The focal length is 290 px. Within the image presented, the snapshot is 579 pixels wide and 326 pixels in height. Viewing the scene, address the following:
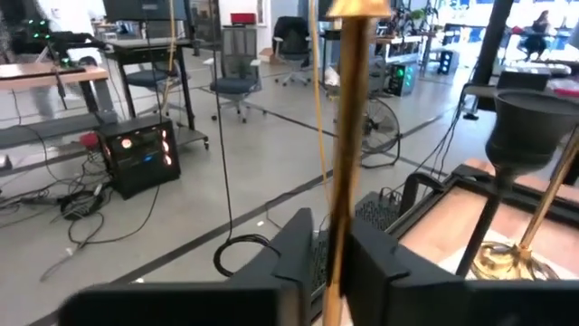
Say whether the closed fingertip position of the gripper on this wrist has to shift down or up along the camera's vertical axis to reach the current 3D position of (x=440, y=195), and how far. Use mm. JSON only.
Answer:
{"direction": "down", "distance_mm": 40}

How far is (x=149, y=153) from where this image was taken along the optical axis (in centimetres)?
217.2

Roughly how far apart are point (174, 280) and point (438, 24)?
5.116 m

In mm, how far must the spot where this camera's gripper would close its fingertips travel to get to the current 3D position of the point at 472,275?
218

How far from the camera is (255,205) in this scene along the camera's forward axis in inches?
80.56

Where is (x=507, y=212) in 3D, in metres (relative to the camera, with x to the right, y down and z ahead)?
(0.412, 0.089, 0.553)

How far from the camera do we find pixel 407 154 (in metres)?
2.760

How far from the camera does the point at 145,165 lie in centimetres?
216.7

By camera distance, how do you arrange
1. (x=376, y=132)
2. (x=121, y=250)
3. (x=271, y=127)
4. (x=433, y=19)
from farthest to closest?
1. (x=433, y=19)
2. (x=271, y=127)
3. (x=376, y=132)
4. (x=121, y=250)

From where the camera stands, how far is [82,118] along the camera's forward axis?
7.192 ft

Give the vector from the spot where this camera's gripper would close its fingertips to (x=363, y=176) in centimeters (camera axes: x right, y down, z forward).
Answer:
(57.8, 6.6, 231.1)

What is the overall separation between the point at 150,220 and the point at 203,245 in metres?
0.459

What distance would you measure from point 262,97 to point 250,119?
970 millimetres

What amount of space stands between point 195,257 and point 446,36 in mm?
5235

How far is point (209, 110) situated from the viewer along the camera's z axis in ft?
12.516

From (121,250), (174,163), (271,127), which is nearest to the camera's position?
(121,250)

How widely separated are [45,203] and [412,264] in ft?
8.642

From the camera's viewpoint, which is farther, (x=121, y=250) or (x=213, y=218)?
(x=213, y=218)

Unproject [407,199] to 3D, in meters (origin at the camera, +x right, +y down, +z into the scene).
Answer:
(0.249, 0.073, 0.630)

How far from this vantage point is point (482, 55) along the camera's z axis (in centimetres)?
85.0

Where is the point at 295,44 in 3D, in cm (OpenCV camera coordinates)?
(5.7, -202.9, 490.3)

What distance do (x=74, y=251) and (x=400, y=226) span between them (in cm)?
183.0

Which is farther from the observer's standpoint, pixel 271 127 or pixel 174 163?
pixel 271 127

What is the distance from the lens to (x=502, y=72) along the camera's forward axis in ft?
2.735

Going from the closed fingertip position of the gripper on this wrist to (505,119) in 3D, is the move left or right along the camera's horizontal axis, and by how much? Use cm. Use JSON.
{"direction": "right", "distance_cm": 8.1}

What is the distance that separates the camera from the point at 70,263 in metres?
1.545

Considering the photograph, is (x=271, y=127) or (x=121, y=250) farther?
(x=271, y=127)
